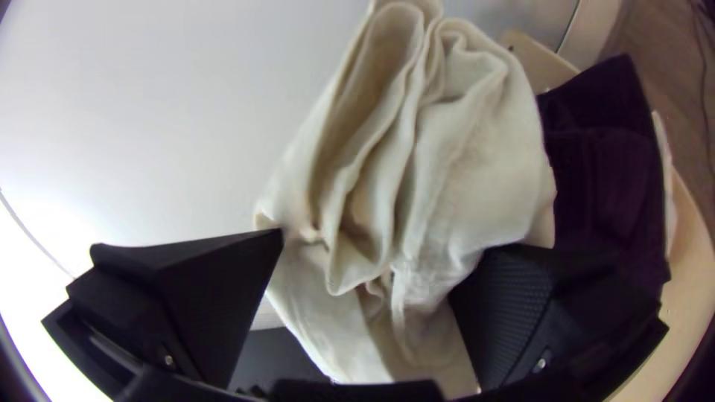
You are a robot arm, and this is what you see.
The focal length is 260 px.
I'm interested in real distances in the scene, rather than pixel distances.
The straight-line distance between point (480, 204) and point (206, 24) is 34.5cm.
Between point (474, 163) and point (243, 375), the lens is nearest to point (474, 163).
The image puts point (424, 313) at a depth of 8.4cm.
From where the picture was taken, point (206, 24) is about 24.1cm away.
